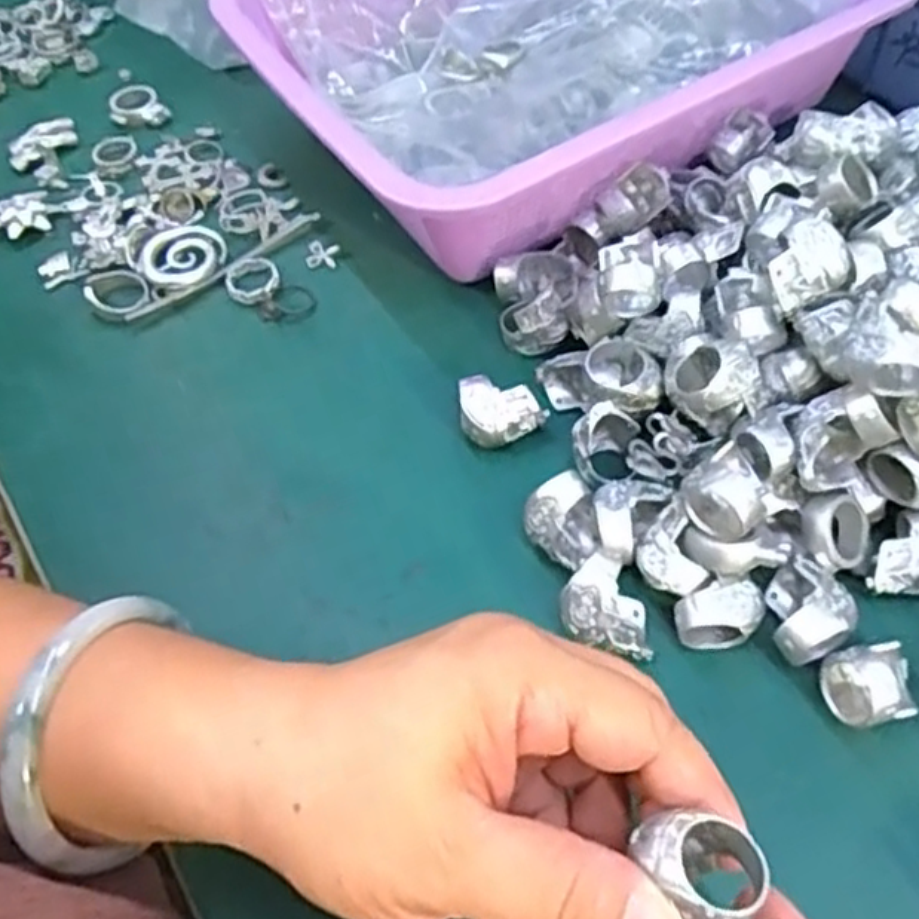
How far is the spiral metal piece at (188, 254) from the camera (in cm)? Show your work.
Opposite edges: (138, 259), (226, 259)
Actual size ~ 4.2 cm
Apparent size = 226 - 138 = 88 px
Focal length ~ 900 px
Distance from the camera = focal length * actual size / apparent size = 900 * 4.2 / 88 = 43.0 cm
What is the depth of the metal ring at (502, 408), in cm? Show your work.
Opposite edges: (458, 415), (548, 415)
Actual size ~ 3.6 cm
Apparent size = 548 - 458 = 90 px
Distance from the camera = focal length * actual size / apparent size = 900 * 3.6 / 90 = 36.0 cm
